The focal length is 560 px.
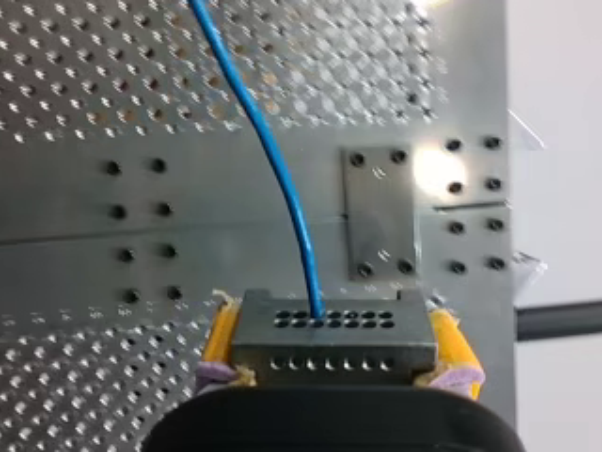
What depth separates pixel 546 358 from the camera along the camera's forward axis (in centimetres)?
46.6

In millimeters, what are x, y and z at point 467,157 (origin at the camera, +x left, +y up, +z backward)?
(-122, 51, -413)

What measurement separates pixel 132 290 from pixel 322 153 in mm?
167

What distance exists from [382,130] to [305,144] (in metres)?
0.056

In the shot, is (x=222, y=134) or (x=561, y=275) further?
(x=561, y=275)

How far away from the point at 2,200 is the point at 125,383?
0.502 ft

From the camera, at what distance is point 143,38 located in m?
0.390

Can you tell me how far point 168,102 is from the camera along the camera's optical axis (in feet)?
1.307

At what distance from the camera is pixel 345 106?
403 millimetres

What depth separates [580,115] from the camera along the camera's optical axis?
1.438ft

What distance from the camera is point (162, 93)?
0.395 m

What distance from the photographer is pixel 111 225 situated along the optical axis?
1.325 feet

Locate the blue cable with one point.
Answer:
(275,161)

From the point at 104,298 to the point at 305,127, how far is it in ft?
0.617

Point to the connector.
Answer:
(326, 326)

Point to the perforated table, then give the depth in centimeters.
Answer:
[40,85], 39.0 centimeters

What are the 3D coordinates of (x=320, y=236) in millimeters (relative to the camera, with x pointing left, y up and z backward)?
(-14, -8, -414)

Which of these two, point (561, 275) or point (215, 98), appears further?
point (561, 275)

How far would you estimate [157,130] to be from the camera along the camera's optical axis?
398 mm

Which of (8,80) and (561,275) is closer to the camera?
(8,80)
